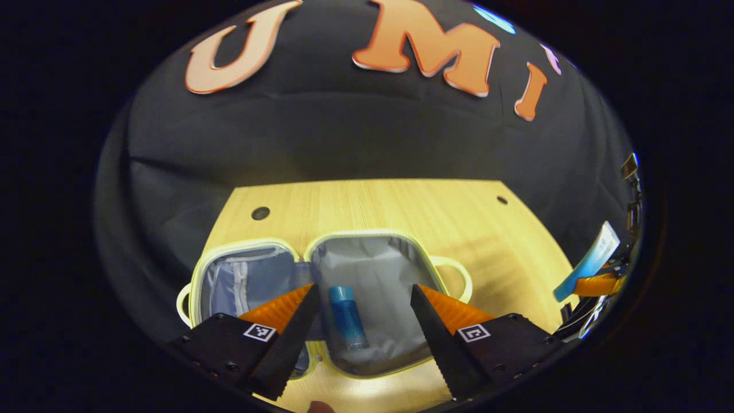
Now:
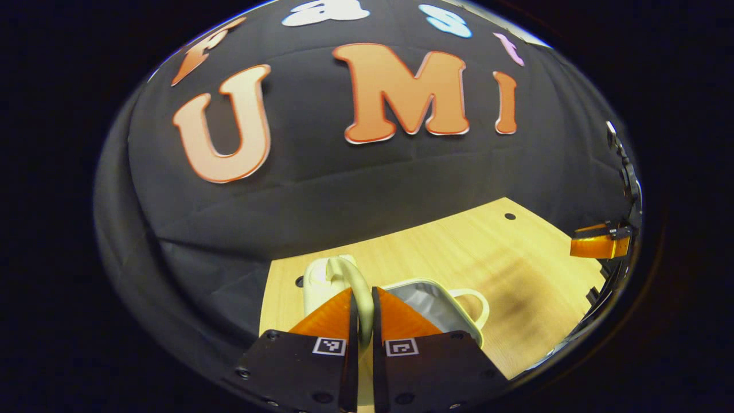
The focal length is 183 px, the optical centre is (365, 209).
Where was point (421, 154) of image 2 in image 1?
[430, 99]
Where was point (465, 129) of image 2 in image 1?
[484, 93]
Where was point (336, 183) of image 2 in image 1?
[327, 104]
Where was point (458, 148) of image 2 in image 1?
[471, 109]
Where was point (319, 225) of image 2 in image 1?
[294, 151]
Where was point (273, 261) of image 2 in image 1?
[235, 189]
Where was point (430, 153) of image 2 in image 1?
[440, 102]
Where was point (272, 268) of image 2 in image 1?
[232, 196]
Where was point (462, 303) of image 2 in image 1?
[441, 275]
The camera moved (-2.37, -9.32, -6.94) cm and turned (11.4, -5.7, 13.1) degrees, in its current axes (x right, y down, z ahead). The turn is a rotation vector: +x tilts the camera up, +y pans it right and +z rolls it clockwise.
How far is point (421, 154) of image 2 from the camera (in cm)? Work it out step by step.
Match in image 1: (430, 99)
Lens distortion: too large to triangulate
Depth ≈ 46.3 cm
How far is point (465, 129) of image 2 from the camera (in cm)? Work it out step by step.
Match in image 1: (484, 93)
Lens distortion: too large to triangulate
Depth ≈ 43.3 cm
